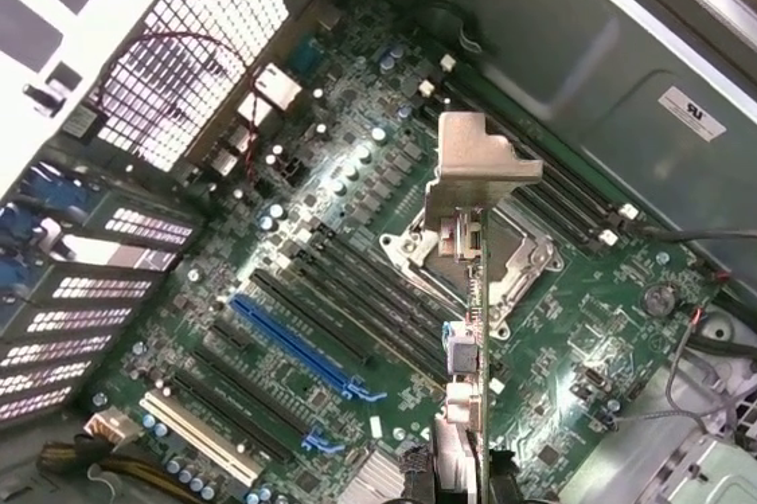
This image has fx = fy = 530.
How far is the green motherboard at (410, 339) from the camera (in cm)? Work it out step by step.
Real size ≈ 29.1 cm
Edge pixels: (218, 186), (574, 470)
Apparent size = sqrt((574 - 218)^2 + (470 - 186)^2) = 455 px
Depth = focal length * real size / apparent size = 530 * 29.1 / 455 = 33.9 cm
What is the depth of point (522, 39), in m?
0.275
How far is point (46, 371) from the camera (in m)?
0.281
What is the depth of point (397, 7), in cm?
32.8
